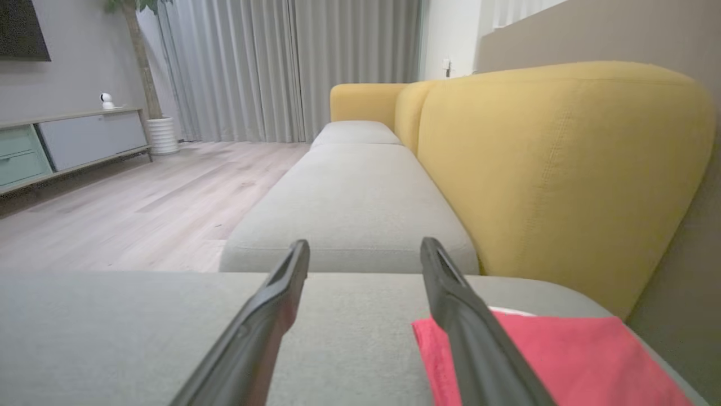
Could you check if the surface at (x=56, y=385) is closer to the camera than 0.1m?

No

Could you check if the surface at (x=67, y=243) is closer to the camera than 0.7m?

No

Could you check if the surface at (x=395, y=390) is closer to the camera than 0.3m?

Yes

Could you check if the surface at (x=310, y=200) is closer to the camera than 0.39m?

No

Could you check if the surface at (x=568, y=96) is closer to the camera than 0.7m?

Yes

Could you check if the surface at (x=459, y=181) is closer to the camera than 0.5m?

No

